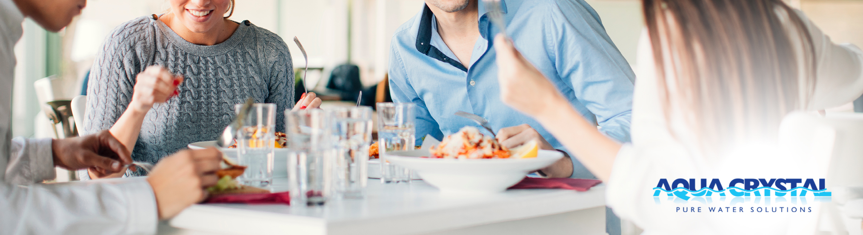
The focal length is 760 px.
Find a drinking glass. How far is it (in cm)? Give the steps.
Position in the image: (309, 157)
Opposite edges: (308, 109), (311, 205)
Span in pixels = sqrt((311 - 308)^2 + (205 - 109)^2) = 96 px
True span ≈ 13.2 cm
Distance = focal length * true span / span in pixels = 760 * 13.2 / 96 = 104.5 cm
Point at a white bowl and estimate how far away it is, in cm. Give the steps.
Position in the image: (471, 171)
Opposite edges: (385, 157), (559, 158)
Span in pixels = sqrt((559 - 385)^2 + (158 - 157)^2) = 174 px
True span ≈ 26.6 cm
Distance = focal length * true span / span in pixels = 760 * 26.6 / 174 = 116.2 cm
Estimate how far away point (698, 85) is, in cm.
99.4
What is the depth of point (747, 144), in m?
1.004
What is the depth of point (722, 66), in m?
0.994
